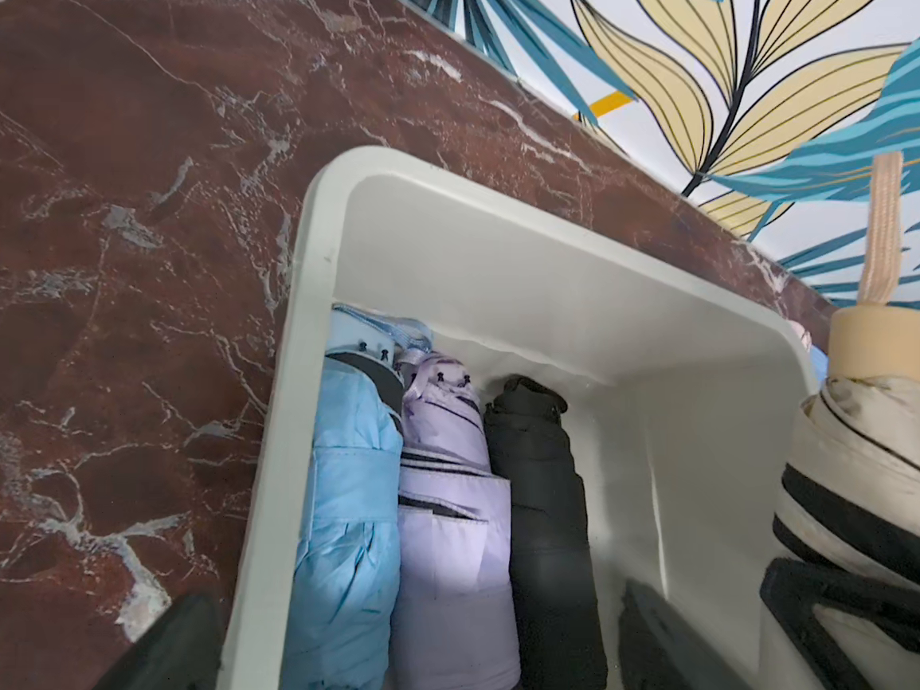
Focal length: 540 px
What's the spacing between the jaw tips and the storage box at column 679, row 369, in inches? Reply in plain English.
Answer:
Close to 11.9 inches.
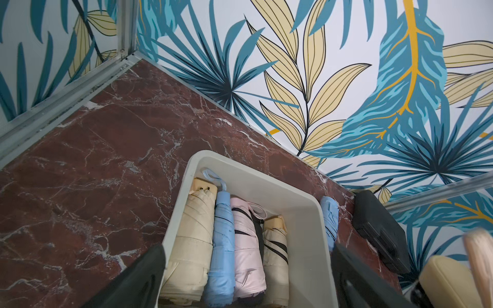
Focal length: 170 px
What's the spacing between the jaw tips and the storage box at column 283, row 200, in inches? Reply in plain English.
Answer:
Close to 11.9 inches.
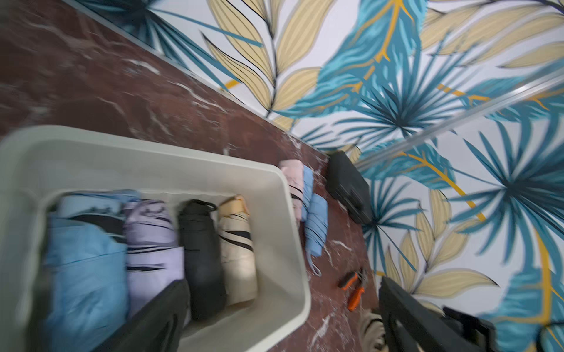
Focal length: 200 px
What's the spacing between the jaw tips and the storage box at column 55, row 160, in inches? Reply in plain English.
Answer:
Close to 8.9 inches.
